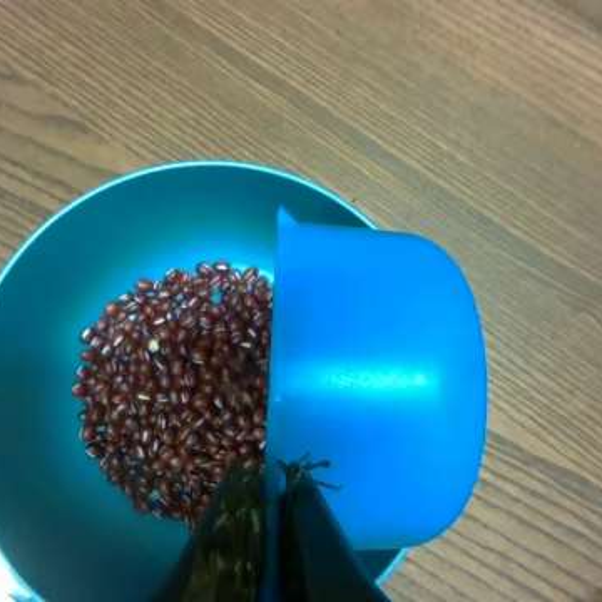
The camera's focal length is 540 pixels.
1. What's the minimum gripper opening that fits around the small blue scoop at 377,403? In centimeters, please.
Something like 4.4 centimeters.
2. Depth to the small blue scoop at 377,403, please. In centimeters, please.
I'd say 10.5 centimeters.
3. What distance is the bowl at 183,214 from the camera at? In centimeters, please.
Depth: 22.4 centimeters.
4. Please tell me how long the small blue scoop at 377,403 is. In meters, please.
Somewhere around 0.070 meters.
